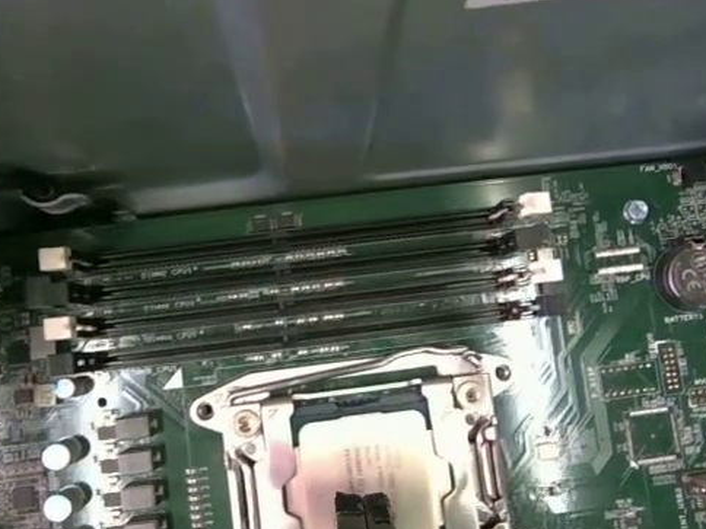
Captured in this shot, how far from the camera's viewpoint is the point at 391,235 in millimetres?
187

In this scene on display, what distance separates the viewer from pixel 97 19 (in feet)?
0.280

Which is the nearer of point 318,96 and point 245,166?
point 318,96

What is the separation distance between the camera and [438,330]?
7.24 inches

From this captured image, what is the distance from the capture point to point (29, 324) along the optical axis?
0.177 meters

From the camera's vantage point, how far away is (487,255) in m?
0.186

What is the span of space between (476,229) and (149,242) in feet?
0.344

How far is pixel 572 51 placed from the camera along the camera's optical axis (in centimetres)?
11.4

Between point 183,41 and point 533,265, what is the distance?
0.120 meters

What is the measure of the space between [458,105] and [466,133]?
20mm

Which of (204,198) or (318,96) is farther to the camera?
(204,198)

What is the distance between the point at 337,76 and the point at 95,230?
0.358 ft

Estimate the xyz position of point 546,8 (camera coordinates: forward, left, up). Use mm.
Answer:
(96, -31, 42)

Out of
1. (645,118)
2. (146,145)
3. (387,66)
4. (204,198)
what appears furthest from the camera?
(204,198)

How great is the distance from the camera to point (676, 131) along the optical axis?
0.178 metres

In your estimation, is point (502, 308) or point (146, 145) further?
point (502, 308)

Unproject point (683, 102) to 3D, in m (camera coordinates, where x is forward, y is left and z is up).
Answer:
(0.152, -0.085, 0.042)

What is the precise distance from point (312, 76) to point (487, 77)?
3.7cm

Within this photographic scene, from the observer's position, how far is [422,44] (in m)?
0.104

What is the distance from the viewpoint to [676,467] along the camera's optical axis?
18.4 centimetres

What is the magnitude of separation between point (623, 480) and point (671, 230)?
0.083 m

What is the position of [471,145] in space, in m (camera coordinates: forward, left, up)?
(0.165, -0.033, 0.034)

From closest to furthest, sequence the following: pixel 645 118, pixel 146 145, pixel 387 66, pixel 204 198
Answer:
pixel 387 66
pixel 146 145
pixel 645 118
pixel 204 198
